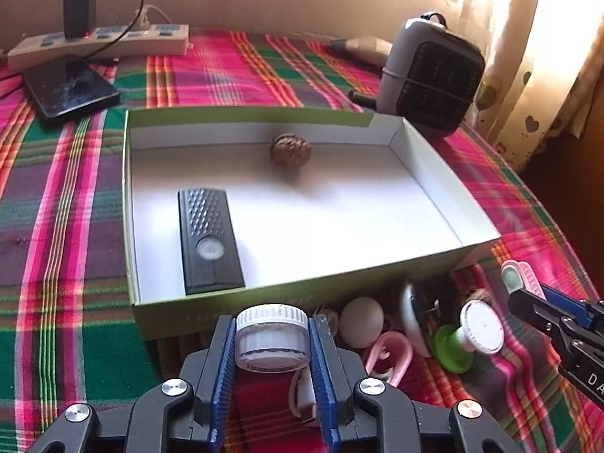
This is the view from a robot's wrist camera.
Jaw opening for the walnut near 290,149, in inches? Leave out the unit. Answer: 1.2
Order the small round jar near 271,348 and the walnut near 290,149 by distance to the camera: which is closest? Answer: small round jar
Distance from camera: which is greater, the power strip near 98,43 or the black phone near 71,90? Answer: power strip
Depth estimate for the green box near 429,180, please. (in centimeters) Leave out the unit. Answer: 25.8
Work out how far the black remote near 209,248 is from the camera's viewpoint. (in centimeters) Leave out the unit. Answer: 14.9
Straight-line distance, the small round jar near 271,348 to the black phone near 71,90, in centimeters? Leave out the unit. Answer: 29.7
